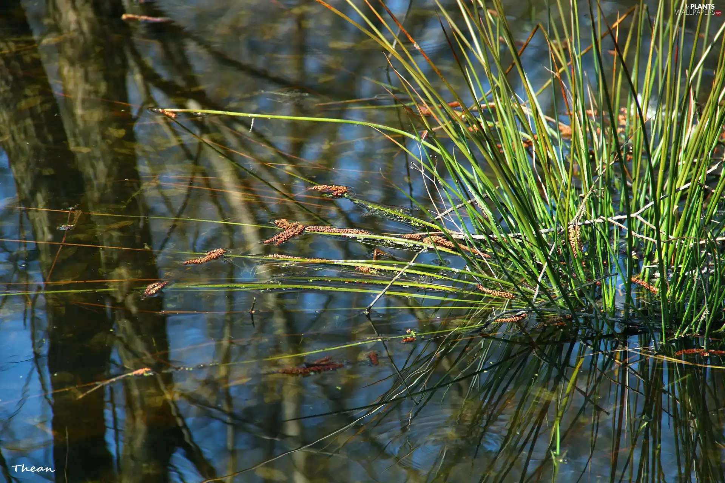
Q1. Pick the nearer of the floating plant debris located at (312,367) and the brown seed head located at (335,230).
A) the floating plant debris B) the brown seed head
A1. A

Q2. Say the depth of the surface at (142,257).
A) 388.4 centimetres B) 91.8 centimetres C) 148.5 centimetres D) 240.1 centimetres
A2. B

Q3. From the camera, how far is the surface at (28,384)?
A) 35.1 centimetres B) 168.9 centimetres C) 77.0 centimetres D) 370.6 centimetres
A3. C

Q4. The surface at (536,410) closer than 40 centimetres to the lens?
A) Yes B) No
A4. B

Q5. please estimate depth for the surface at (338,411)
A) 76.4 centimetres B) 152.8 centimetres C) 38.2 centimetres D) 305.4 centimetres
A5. A

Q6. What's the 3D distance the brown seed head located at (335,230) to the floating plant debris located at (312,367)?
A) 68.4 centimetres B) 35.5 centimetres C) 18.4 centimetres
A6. C

